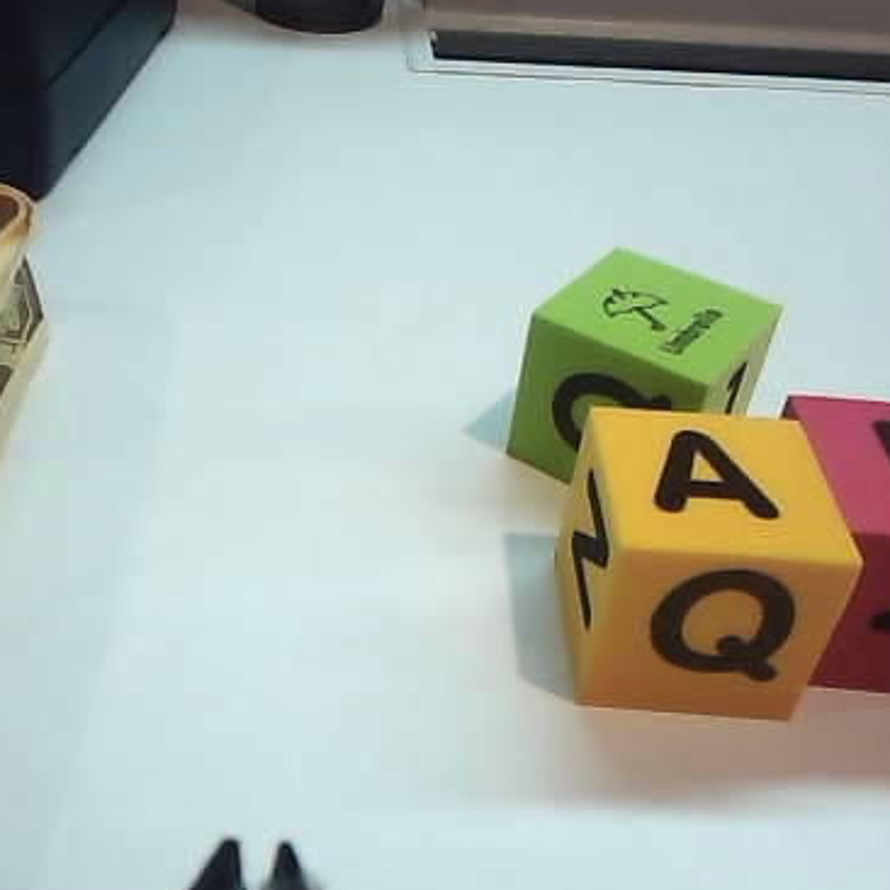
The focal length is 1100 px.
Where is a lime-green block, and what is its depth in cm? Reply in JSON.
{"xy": [640, 331], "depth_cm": 29.5}
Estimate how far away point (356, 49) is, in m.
0.60
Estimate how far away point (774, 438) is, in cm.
25.9
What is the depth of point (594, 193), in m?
0.47
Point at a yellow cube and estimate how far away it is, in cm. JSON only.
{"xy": [706, 548], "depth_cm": 22.8}
